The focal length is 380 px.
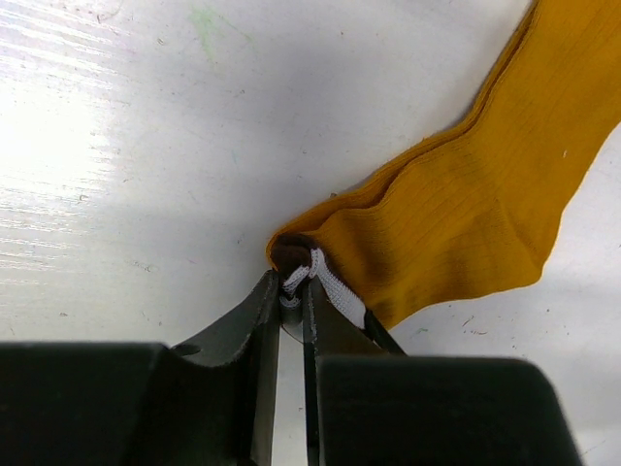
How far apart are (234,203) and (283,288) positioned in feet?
0.120

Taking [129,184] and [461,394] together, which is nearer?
[461,394]

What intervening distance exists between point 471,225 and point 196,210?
11.9 cm

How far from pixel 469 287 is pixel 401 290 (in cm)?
3.7

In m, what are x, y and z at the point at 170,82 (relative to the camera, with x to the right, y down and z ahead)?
(-0.042, -0.047, 0.115)

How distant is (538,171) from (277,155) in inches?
4.77

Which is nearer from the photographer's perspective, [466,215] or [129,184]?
[129,184]

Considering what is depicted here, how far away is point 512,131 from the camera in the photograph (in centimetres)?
15.8

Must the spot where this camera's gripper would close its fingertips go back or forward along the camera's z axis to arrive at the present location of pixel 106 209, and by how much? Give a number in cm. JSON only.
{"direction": "back", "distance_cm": 2.2}

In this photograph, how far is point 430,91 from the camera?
142mm

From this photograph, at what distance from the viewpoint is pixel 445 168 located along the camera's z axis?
0.156 m

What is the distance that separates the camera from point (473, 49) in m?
0.139

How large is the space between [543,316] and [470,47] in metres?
0.179

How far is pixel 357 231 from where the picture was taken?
155 mm

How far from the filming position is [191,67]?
0.115m

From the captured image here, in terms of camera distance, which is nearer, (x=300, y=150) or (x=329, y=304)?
(x=329, y=304)

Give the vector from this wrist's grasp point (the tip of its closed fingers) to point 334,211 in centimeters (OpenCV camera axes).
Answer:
(1.6, -2.7, 0.1)

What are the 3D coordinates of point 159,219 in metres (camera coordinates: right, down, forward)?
(-0.053, -0.006, 0.135)

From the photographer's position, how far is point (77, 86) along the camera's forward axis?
10.8 centimetres

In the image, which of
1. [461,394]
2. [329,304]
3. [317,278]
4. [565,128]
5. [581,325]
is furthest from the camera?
[581,325]

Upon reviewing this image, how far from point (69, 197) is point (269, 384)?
0.286ft

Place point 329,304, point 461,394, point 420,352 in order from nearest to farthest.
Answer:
point 461,394
point 329,304
point 420,352

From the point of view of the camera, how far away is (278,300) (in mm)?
130

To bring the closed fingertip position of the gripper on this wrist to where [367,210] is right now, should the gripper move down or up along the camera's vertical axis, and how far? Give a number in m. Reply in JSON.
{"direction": "up", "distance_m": 0.028}

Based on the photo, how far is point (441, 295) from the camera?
188mm

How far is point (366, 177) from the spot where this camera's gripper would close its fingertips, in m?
0.050

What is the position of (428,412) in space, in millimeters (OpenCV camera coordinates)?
(10, 14, 31)
